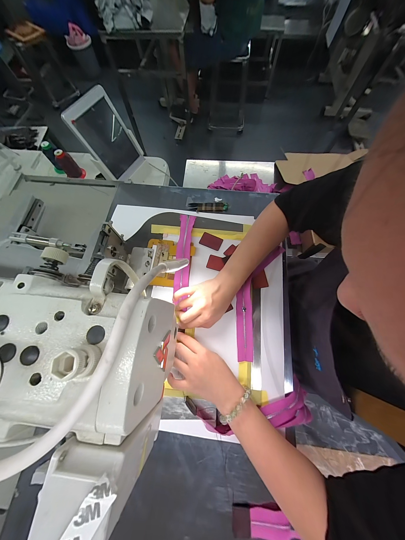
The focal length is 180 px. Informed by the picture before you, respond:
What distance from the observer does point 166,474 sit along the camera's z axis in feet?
0.989

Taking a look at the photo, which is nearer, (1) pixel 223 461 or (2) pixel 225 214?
(1) pixel 223 461

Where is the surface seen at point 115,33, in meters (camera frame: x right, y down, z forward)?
(-0.471, -1.276, 0.975)

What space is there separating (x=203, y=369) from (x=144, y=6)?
1.599m

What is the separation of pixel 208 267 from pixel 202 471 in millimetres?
364

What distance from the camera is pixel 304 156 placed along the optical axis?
95.0 centimetres

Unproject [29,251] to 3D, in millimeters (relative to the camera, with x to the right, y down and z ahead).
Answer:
(-314, -33, 329)

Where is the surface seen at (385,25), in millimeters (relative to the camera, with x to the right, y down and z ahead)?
(1227, -1634, 1211)

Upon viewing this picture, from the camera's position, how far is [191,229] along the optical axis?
45.3 cm

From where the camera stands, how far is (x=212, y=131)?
1.863m

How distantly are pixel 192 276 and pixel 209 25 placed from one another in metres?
1.757

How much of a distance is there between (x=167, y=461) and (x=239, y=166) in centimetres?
104.4

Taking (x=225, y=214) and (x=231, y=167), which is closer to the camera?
(x=225, y=214)

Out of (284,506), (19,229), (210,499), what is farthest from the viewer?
(19,229)

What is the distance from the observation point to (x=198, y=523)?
281 mm

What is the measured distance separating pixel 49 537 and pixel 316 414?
60.2 centimetres

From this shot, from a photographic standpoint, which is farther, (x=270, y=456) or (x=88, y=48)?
(x=88, y=48)

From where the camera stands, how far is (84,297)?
144mm

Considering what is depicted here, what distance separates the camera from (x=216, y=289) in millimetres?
344

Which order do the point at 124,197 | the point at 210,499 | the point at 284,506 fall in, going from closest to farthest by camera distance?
1. the point at 284,506
2. the point at 210,499
3. the point at 124,197

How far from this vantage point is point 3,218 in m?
0.493

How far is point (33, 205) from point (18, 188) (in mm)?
176

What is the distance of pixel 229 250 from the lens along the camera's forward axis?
43.4 centimetres
